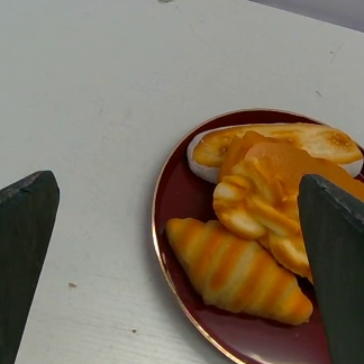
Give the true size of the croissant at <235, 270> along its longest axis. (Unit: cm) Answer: 14.8 centimetres
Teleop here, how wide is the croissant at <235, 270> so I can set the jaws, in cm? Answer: 6.5 centimetres
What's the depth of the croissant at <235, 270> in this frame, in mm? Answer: 383 millimetres
